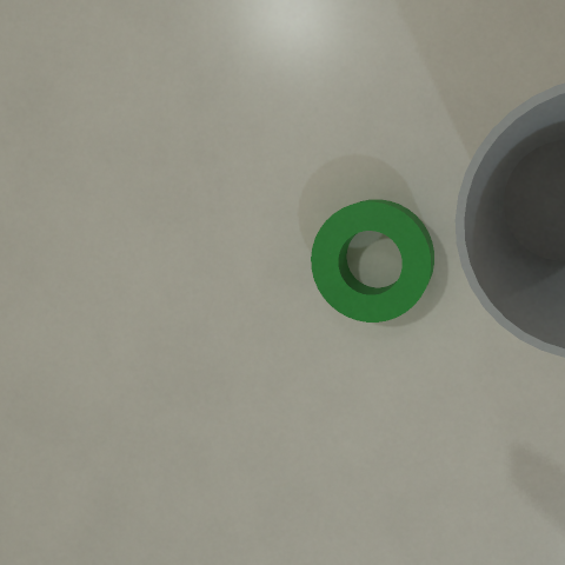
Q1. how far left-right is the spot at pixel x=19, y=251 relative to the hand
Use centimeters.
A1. Left: 18.3 cm.

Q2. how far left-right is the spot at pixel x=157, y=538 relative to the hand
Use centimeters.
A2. Left: 11.0 cm.

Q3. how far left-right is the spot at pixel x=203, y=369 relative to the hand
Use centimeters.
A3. Left: 7.5 cm.

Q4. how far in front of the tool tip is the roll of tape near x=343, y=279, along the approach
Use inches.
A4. 8.6 in.

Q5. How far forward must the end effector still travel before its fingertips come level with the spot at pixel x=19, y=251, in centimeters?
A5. 27.9 cm.

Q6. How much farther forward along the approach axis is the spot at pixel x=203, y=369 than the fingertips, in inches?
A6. 10.1 in.

